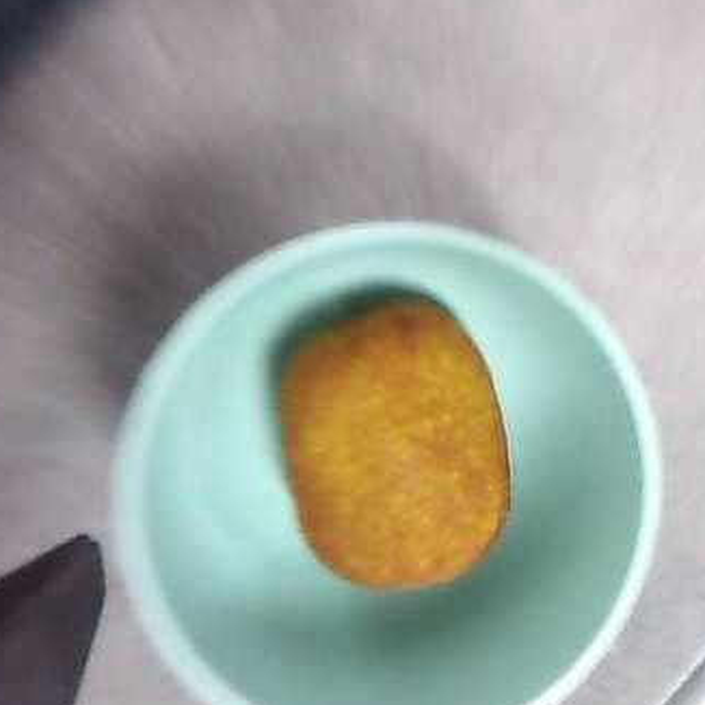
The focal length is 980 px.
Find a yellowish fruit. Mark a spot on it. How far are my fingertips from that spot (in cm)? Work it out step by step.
Where the fingertips would meet: pixel (478, 556), depth: about 12.3 cm
Yellowish fruit: pixel (396, 444), depth: about 23.1 cm
Ahead = object depth - fingertip depth = 23.1 - 12.3 = 10.8 cm
Right of the fingertips: about -1.8 cm
Down from the fingertips: about -0.1 cm
Total distance = sqrt(ahead^2 + right^2 + down^2) = sqrt(10.8^2 + (-1.8)^2 + (-0.1)^2) = 10.9 cm
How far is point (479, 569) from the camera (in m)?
0.264
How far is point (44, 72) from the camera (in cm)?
25.4
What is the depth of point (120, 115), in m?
0.258
